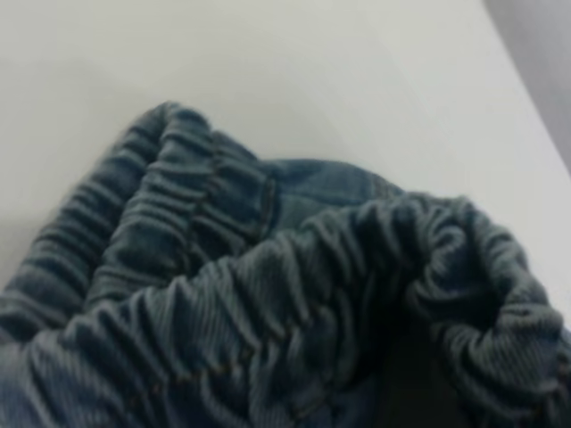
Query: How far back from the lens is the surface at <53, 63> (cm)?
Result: It's 13.5 centimeters away.
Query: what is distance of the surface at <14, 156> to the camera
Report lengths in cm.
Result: 12.4 centimeters, roughly.
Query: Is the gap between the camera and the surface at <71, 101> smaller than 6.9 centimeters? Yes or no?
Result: no
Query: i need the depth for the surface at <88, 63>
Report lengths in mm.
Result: The depth is 140 millimeters.
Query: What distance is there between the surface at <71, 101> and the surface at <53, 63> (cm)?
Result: Roughly 1.0 centimeters in a straight line.
